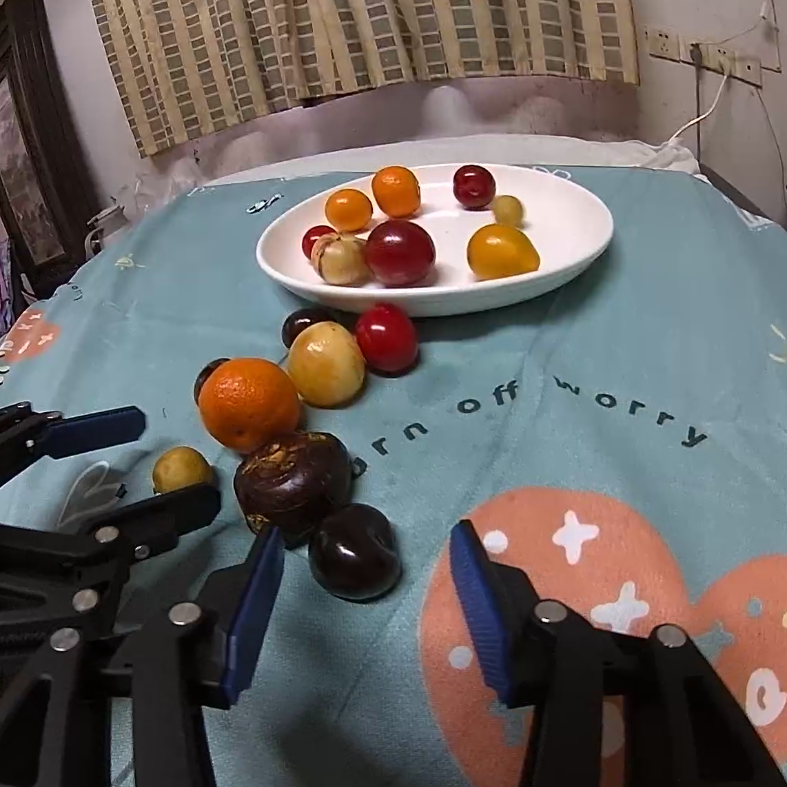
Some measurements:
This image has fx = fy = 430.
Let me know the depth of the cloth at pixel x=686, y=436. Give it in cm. 13.7cm.
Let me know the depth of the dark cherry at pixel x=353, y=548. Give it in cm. 12.6cm.
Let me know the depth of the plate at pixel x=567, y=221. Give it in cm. 26.5cm.
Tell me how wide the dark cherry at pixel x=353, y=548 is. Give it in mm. I'd put it at 28mm.
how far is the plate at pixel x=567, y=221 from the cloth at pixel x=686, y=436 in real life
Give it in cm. roughly 20.2cm
